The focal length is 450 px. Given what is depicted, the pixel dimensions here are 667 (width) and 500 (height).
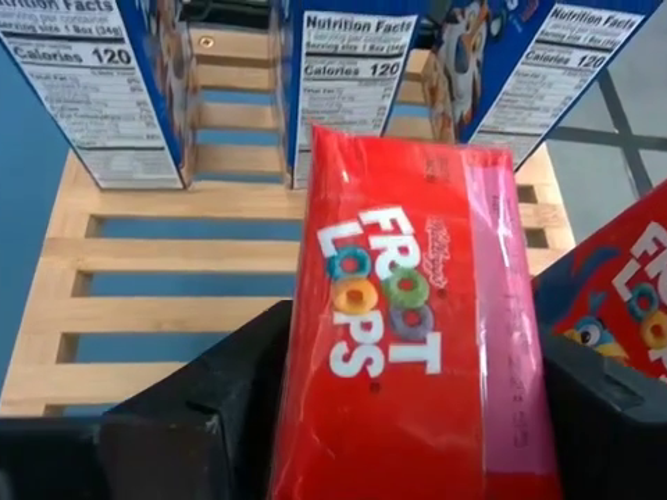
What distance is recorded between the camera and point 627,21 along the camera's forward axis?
15.8 centimetres

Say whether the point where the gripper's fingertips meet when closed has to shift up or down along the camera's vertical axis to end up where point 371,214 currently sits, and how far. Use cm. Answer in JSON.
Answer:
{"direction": "up", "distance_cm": 2.4}

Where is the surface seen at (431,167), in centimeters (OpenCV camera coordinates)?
(1.8, -1.5, 8.4)

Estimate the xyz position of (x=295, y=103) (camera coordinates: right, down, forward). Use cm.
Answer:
(-1.4, -5.5, 16.9)

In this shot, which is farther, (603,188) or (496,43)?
(603,188)

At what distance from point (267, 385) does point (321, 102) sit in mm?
117

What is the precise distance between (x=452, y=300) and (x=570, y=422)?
0.027m

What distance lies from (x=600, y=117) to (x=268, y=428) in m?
2.007

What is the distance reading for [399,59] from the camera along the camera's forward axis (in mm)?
154

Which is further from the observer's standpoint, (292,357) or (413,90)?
(413,90)

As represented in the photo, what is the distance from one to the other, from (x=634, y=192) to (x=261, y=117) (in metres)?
1.734

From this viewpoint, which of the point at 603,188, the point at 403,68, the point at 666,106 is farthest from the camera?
the point at 666,106

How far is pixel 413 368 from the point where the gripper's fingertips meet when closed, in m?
0.040

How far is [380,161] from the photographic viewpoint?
0.083 metres

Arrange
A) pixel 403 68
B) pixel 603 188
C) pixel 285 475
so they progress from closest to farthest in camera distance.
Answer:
pixel 285 475, pixel 403 68, pixel 603 188

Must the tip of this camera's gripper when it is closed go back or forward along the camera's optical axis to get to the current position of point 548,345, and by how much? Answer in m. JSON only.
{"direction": "back", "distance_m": 0.030}

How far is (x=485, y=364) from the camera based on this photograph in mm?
69

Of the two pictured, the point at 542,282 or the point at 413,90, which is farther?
the point at 413,90

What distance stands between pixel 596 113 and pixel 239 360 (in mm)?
2018

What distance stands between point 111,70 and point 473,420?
5.84 inches

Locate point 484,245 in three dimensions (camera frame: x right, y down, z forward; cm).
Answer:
(2.6, -0.1, 7.8)

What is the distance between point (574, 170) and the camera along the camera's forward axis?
1.569 metres

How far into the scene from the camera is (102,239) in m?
0.201

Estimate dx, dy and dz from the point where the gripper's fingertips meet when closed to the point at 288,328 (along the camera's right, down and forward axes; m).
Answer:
(-0.025, -0.002, -0.014)

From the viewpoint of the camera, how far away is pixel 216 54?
0.843 ft

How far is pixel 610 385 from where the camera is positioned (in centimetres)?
6.4

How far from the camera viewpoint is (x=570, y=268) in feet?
0.499
